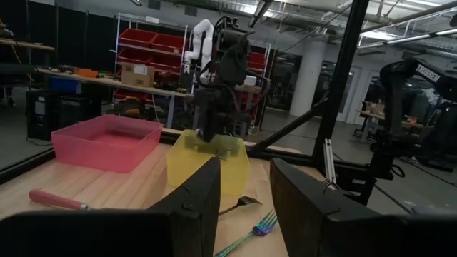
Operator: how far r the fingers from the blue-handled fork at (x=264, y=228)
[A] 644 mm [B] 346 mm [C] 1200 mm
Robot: [B] 346 mm
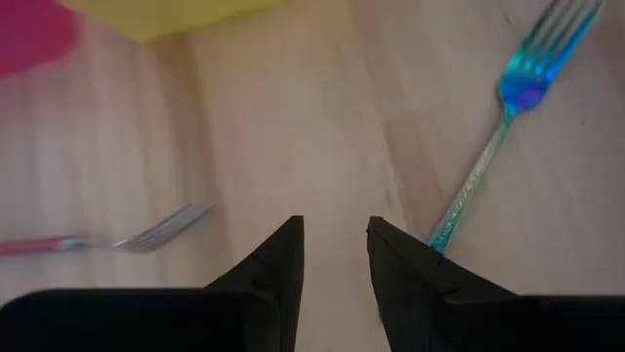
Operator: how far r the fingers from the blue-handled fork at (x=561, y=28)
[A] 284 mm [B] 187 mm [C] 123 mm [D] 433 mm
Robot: [B] 187 mm
